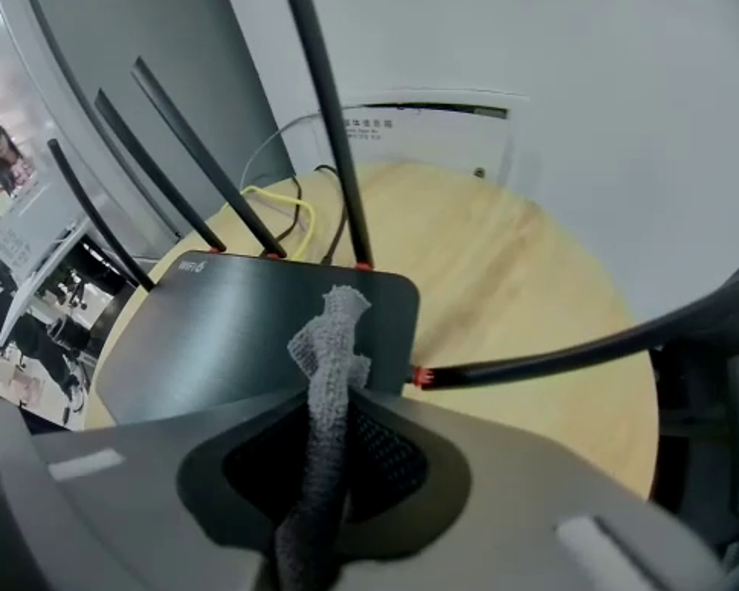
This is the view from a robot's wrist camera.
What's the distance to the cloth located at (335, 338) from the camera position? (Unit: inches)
~4.0 inches
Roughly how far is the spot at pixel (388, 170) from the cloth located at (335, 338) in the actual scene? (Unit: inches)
~11.7 inches
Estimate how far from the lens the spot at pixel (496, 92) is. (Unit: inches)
~8.4 inches
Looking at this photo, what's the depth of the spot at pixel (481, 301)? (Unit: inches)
~7.2 inches
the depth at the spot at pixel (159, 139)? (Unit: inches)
~9.5 inches
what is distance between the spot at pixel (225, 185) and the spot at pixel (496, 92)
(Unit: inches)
~12.8 inches
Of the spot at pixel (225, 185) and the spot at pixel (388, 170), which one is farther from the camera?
the spot at pixel (388, 170)
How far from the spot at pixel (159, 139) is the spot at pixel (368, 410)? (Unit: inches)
~19.4 inches
